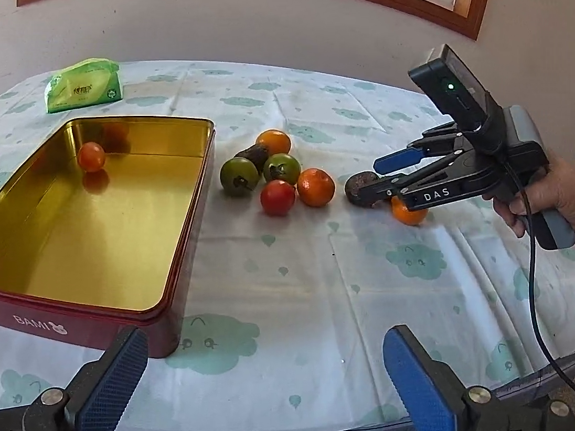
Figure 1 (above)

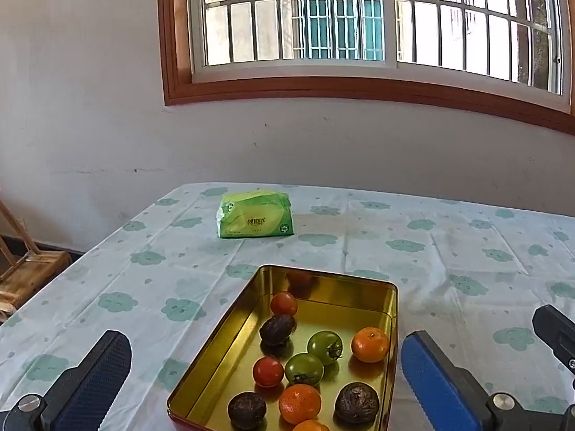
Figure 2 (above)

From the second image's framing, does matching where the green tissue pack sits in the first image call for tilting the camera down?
Yes.
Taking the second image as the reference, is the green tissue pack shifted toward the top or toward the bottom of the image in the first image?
Toward the top.
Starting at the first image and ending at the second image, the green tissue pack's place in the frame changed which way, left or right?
Right.
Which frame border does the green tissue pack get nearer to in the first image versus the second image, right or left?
Left.
